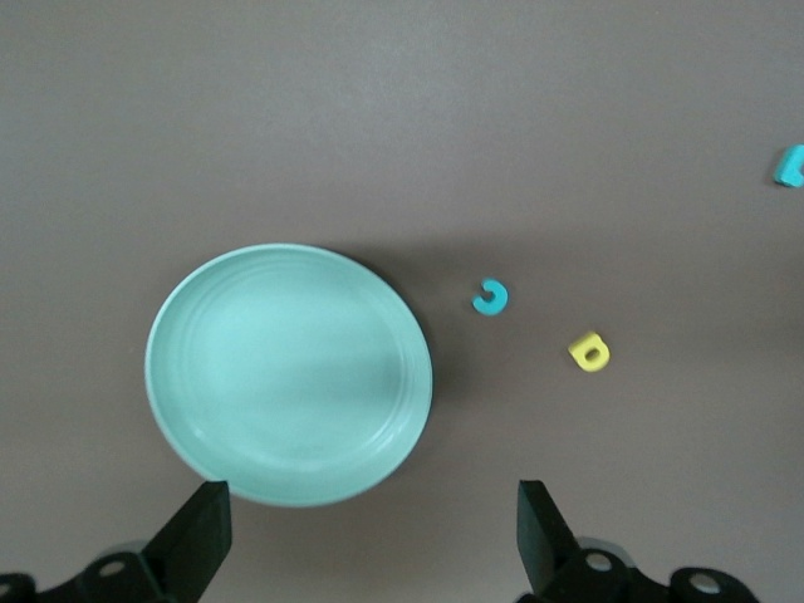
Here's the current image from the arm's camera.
The distance from the fingertips to the green plate at 290,373 is 20.8 cm.
